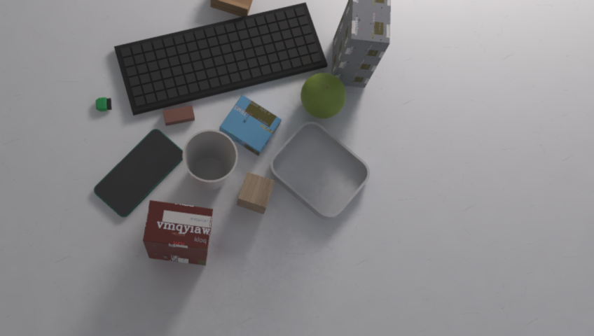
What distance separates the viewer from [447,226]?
1340 millimetres

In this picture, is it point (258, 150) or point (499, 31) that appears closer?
point (258, 150)

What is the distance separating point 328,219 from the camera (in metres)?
1.313

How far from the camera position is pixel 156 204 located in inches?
44.19

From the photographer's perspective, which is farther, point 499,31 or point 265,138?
point 499,31

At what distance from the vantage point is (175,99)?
52.20 inches

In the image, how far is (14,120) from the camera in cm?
129.4

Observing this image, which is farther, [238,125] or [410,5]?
[410,5]

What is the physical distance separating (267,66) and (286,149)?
0.508ft

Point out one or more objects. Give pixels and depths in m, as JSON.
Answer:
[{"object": "block", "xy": [255, 192], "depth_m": 1.262}, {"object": "box", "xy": [361, 40], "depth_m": 1.209}]

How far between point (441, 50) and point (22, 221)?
2.649ft

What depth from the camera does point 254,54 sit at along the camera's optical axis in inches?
53.74

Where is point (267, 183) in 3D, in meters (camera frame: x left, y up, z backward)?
(0.048, -0.025, -1.269)

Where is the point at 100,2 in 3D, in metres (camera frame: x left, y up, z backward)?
(0.354, 0.298, -1.373)

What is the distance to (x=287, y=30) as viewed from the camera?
138.6cm

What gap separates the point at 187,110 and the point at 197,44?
0.416ft

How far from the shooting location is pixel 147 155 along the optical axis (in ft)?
4.260

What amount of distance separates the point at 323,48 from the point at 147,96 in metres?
0.334
